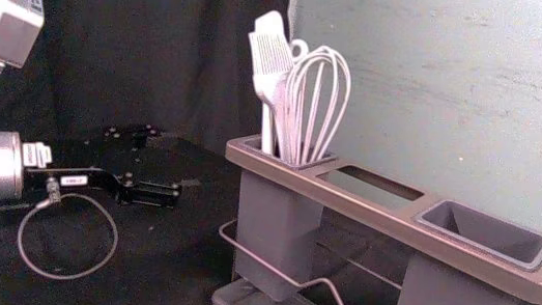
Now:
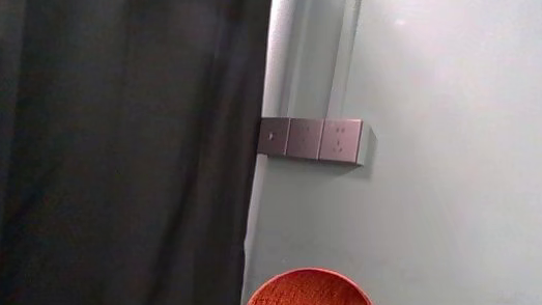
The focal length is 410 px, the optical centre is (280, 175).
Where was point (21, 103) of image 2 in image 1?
out of view
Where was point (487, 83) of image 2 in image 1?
out of view
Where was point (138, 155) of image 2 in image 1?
out of view
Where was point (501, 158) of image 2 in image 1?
out of view
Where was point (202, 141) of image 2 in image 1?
out of view
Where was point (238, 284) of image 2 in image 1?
hidden
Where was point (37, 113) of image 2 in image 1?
out of view
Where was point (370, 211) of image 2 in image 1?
out of view
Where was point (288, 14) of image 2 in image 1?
out of view
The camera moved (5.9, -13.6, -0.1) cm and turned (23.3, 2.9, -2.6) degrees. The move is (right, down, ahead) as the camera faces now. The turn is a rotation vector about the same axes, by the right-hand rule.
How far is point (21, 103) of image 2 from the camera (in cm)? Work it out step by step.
Same point in image 1: out of view, so can't triangulate
Depth by eye ≈ 70.4 cm
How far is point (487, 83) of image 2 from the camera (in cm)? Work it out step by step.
Same point in image 1: out of view, so can't triangulate
Depth by eye ≈ 70.4 cm
